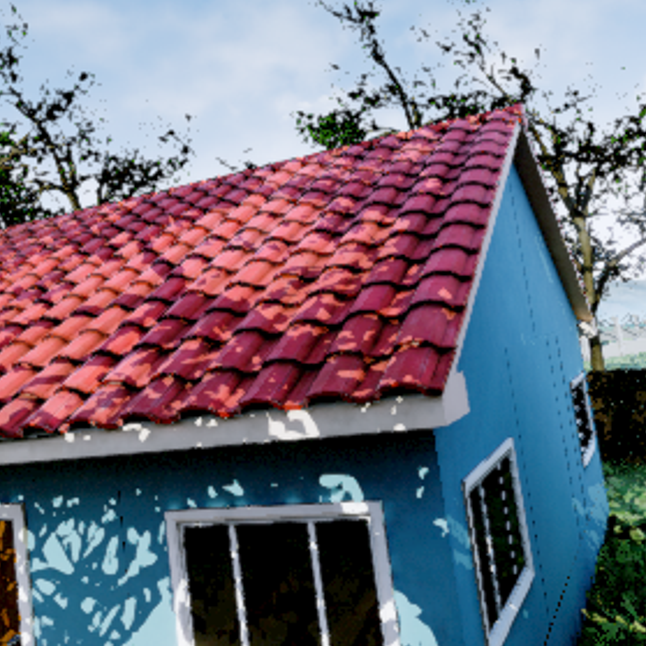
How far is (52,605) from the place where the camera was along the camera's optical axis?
7316 millimetres

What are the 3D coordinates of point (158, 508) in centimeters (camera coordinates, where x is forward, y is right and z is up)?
(677, -141, -157)

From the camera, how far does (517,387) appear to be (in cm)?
861

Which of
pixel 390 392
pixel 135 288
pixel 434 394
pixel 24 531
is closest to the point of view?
pixel 434 394

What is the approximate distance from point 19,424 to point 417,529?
3527 mm

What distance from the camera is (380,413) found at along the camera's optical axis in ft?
16.9

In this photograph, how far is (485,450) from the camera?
22.7ft

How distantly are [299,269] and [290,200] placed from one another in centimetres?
253

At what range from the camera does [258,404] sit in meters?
5.86

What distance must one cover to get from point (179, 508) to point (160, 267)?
3217 mm

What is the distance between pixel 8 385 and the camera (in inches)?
290

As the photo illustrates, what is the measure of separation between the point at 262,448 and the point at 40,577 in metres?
2.72

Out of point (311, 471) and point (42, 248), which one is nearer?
point (311, 471)

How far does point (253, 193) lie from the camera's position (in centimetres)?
1019

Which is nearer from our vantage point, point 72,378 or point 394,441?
point 394,441

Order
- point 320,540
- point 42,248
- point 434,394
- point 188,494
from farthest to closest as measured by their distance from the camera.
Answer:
1. point 42,248
2. point 188,494
3. point 320,540
4. point 434,394

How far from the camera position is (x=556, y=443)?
1043cm

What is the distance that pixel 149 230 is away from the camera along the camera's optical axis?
1040 cm

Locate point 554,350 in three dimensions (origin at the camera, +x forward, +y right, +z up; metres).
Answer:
(11.53, 3.64, -0.39)

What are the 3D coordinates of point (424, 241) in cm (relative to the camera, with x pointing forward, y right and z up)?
(709, 100, 81)

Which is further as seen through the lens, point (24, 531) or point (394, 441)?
point (24, 531)

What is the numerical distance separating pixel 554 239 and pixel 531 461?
5.09m

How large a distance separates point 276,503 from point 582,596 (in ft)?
20.0
